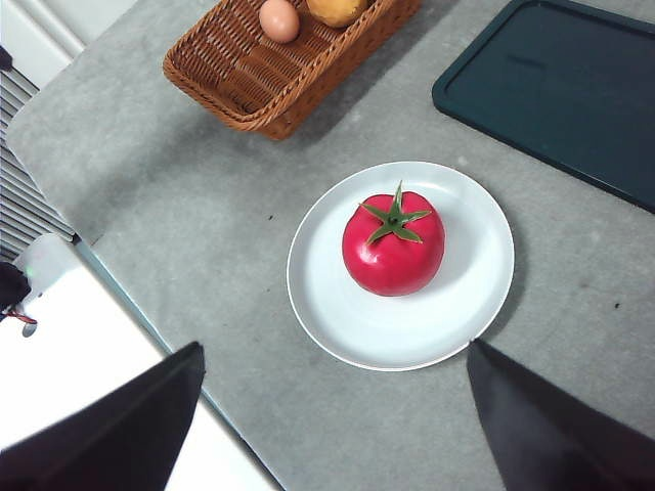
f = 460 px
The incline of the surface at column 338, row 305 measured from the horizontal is 3 deg.
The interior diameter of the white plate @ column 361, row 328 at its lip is 18cm.
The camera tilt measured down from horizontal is 57 deg.
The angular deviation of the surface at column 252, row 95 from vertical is 89 deg.
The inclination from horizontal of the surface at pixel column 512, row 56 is 0 deg.
